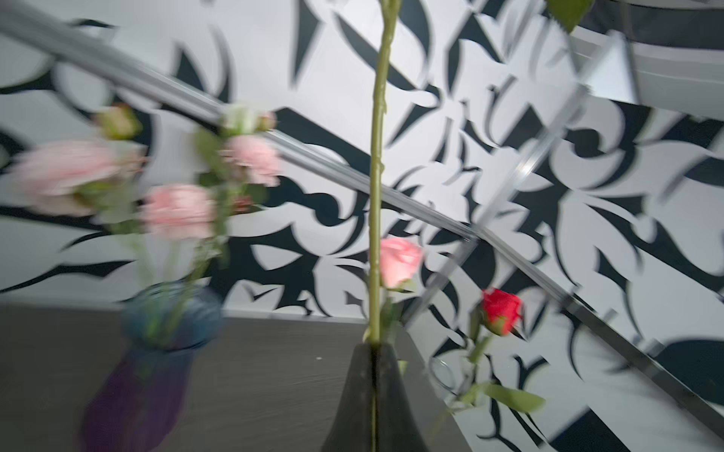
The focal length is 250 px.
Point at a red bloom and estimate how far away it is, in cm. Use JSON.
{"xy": [499, 305], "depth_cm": 35.9}
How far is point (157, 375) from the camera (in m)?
0.31
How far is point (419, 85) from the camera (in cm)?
54.7
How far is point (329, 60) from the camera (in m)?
0.45
